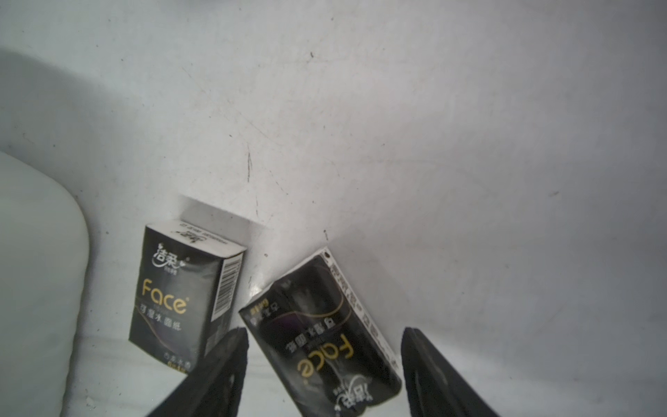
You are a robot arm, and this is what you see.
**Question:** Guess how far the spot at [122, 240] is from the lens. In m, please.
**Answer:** 0.141m.

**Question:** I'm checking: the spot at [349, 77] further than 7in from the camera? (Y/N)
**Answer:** N.

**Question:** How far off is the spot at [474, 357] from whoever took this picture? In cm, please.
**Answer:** 10.6cm.

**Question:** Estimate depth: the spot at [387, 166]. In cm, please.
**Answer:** 10.5cm.

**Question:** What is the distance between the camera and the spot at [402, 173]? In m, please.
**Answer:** 0.104m.

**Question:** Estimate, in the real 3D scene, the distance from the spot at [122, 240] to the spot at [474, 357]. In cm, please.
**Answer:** 19.8cm.

